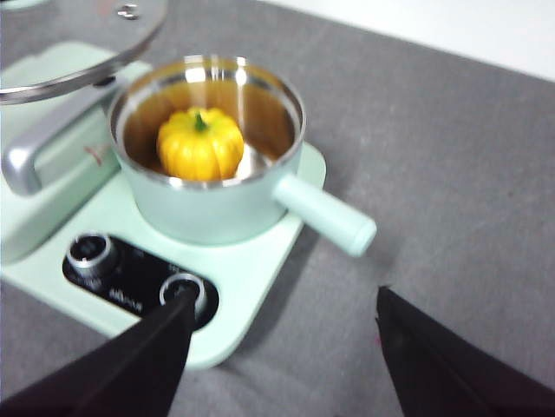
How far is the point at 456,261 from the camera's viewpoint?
1.358ft

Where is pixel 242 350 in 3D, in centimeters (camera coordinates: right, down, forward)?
(-3.7, 12.5, 34.3)

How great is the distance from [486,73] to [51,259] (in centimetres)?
65.6

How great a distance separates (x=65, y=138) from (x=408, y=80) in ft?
1.593

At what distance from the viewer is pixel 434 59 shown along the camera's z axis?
64.8 cm

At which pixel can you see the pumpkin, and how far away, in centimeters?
(200, 143), 34.5 centimeters

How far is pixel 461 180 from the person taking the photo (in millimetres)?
486

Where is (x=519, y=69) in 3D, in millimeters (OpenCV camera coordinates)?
(386, -226, 647)

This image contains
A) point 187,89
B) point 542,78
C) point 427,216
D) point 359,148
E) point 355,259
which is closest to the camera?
point 187,89

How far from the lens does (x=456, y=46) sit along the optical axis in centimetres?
66.4

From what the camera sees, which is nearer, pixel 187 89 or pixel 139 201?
pixel 139 201

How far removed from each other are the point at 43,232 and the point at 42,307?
0.250 feet

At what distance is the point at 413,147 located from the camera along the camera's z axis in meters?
0.516

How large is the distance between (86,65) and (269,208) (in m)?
0.278

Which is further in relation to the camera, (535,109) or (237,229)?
(535,109)

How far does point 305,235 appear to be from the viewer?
0.421m

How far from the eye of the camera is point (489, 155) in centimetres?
51.6

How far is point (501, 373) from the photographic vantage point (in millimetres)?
75
